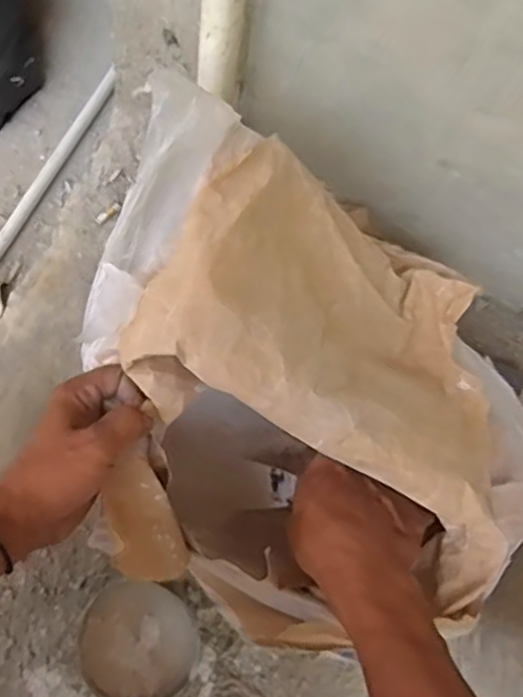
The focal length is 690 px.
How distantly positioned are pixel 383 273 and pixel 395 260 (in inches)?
1.60

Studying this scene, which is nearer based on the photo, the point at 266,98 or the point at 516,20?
the point at 516,20

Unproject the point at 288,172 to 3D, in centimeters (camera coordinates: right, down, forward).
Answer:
(1.7, -12.7, 50.6)

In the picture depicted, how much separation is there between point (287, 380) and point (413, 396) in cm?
13.3

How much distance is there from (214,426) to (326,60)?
346 millimetres

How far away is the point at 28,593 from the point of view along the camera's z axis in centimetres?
62.1

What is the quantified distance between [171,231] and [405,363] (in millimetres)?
226

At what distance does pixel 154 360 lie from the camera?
466 mm

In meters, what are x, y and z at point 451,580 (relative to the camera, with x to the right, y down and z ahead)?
(0.129, 0.162, 0.507)

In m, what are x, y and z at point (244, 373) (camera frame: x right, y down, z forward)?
(-0.013, 0.016, 0.439)

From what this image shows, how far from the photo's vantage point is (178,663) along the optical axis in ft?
1.907

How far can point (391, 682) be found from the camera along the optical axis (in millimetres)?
396

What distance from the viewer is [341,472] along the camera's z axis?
0.505 m

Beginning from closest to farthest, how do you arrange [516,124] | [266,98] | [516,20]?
[516,20] < [516,124] < [266,98]

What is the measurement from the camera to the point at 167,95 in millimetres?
434

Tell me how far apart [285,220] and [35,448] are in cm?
24.0

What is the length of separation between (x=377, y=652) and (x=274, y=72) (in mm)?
457

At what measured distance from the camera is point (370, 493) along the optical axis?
489 mm

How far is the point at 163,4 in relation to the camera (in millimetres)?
597

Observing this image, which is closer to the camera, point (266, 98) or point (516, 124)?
point (516, 124)

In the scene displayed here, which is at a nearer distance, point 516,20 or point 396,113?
point 516,20

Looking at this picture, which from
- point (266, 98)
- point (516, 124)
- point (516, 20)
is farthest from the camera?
point (266, 98)

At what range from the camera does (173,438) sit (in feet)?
2.209
